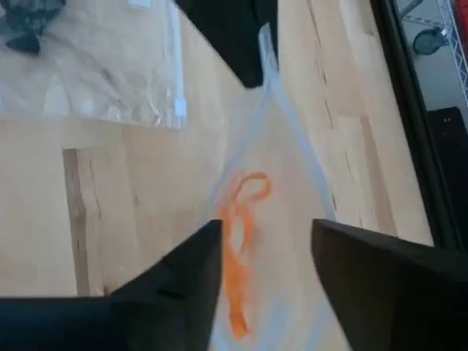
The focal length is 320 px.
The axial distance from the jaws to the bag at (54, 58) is 15.7 cm.
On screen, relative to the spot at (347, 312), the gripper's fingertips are higher.
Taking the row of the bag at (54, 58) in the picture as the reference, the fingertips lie below it.
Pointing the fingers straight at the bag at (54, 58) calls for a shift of 14.9 cm to the left and 5.7 cm up.
